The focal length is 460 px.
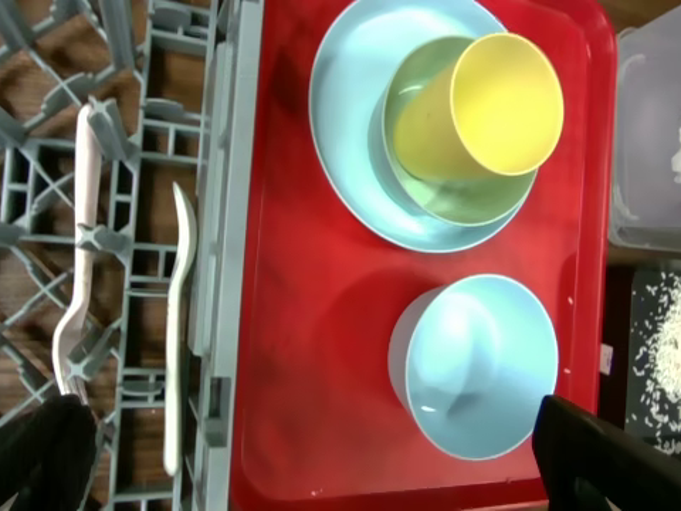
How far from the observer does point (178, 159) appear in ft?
0.859

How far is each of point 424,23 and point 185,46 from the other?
169 mm

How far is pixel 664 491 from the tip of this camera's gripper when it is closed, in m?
0.059

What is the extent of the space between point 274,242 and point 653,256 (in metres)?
0.344

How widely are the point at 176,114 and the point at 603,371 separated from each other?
368 mm

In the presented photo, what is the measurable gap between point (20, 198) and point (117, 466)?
0.158m

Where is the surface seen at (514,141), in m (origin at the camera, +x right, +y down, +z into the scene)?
(0.101, -0.067, 0.276)

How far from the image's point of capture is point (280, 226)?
296 millimetres

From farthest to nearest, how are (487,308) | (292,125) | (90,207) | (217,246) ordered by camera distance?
1. (487,308)
2. (292,125)
3. (90,207)
4. (217,246)

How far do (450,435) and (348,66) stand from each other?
0.845 ft

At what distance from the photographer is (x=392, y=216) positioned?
1.025 feet

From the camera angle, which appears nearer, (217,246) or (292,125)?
(217,246)

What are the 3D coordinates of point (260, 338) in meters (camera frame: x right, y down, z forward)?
(-0.051, 0.053, 0.290)

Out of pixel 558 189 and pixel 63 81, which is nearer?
pixel 63 81

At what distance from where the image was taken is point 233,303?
19.0 centimetres

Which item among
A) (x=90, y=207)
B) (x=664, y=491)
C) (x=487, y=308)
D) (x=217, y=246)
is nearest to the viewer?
(x=664, y=491)

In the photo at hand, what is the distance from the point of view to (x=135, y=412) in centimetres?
26.1

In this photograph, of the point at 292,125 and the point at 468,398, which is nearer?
the point at 292,125

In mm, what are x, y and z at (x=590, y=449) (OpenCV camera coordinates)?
(41, 32, 78)

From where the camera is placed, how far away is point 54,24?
237mm

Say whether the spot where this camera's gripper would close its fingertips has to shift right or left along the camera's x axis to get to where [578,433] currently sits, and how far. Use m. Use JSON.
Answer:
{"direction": "right", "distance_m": 0.048}

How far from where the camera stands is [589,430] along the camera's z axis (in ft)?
0.259

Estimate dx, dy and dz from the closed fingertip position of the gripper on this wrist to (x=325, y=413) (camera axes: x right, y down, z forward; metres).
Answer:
(-0.004, 0.071, 0.212)

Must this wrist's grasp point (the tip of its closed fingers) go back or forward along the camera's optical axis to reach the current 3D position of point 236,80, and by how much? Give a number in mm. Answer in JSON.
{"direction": "forward", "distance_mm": 97}

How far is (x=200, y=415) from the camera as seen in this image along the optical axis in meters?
0.207

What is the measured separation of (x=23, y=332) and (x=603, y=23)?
474 millimetres

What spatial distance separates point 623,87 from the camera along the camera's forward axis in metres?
0.389
